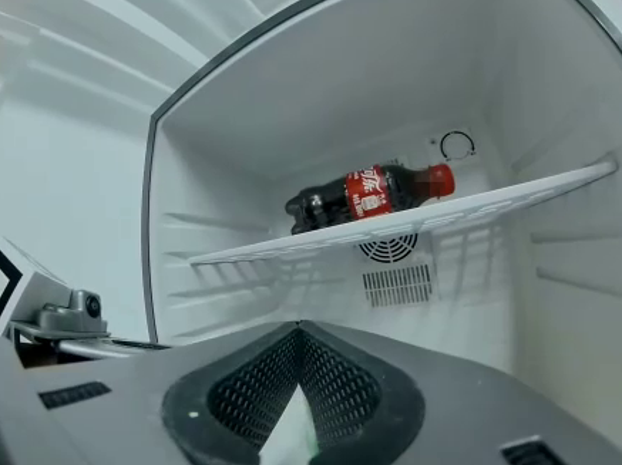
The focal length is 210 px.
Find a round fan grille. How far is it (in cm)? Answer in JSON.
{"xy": [389, 246], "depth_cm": 26.1}
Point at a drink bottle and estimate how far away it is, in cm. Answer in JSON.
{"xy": [372, 195], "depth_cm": 17.3}
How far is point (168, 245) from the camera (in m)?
0.192
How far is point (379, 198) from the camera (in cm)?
17.2
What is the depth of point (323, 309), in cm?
30.7
